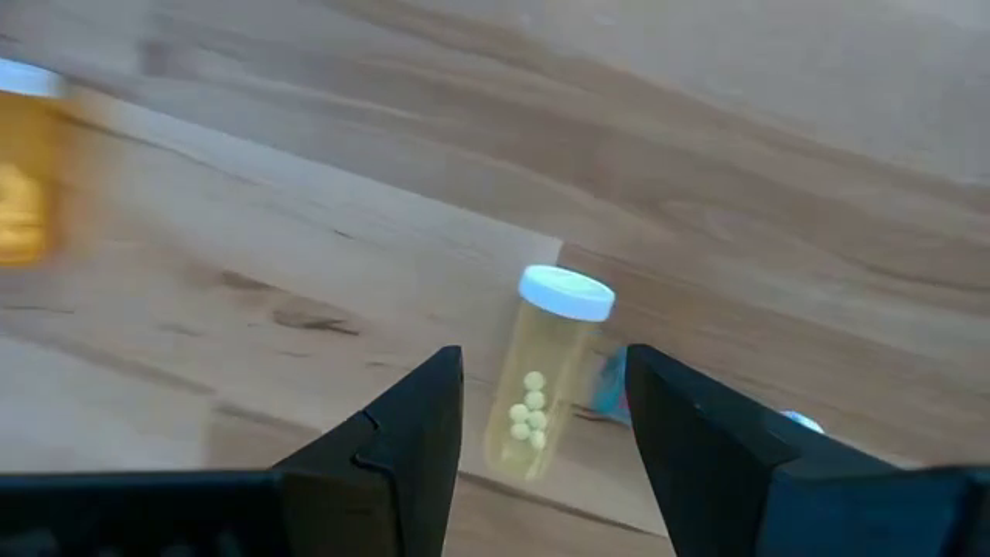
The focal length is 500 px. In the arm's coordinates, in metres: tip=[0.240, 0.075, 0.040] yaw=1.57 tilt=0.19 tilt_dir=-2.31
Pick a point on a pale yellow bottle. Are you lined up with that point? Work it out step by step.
Pale yellow bottle: pixel (568, 300)
Where the gripper would land: (560, 309)
Gap right in the image ≈ 0.002 m
Gap up in the image ≈ 0.003 m
Image right, in the arm's axes = (cos(yaw), sin(yaw)) = (cos(1.57), sin(1.57)) = (0.001, 1.000)
Image up, in the arm's axes = (-sin(yaw), cos(yaw)) = (-1.000, 0.001)
Move = gap right * image right + gap up * image up = 0.002 * (0.001, 1.000) + 0.003 * (-1.000, 0.001) = (-0.003, 0.002) m
Target = tip + move = (0.240, 0.075) + (-0.003, 0.002) = (0.237, 0.077) m
Length of the move = sqrt((-0.003)^2 + 0.002^2) = 0.004 m
Lined up (within 0.02 m)? 0.004 < 0.02, so yes
